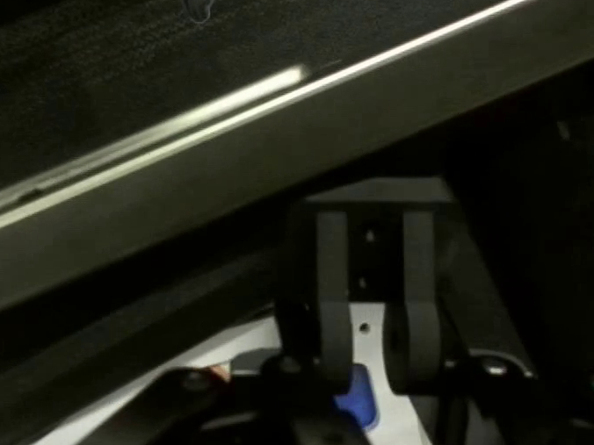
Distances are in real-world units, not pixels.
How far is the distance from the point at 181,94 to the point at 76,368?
2.362 feet

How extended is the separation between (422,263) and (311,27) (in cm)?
77.6

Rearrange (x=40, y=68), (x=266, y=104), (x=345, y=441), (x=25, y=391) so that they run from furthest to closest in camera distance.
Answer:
(x=40, y=68), (x=25, y=391), (x=266, y=104), (x=345, y=441)

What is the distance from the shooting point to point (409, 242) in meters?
0.14

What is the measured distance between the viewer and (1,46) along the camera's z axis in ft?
2.63

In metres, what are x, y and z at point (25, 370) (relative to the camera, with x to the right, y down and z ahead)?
(-0.073, 0.040, 0.167)

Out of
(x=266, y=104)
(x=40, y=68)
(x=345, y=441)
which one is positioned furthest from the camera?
(x=40, y=68)

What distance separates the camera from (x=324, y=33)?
87.2cm

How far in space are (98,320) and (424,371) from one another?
0.09 metres

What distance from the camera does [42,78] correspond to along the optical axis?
817mm

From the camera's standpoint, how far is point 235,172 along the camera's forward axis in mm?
131

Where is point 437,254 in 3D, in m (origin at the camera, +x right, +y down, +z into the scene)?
(0.030, 0.007, 0.144)

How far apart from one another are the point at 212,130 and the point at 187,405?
0.05m

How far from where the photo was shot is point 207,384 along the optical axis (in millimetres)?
117

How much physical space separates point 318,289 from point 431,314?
25mm

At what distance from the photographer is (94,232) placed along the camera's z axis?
0.413 feet

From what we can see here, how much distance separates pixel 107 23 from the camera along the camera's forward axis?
819 millimetres

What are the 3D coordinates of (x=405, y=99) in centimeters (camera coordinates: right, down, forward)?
(2.2, -2.5, 13.7)

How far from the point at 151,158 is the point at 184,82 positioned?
754mm

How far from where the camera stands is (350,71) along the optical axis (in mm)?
133

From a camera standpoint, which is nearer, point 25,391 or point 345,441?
point 345,441

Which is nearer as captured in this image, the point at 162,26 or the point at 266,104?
the point at 266,104

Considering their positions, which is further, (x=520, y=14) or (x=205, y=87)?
(x=205, y=87)
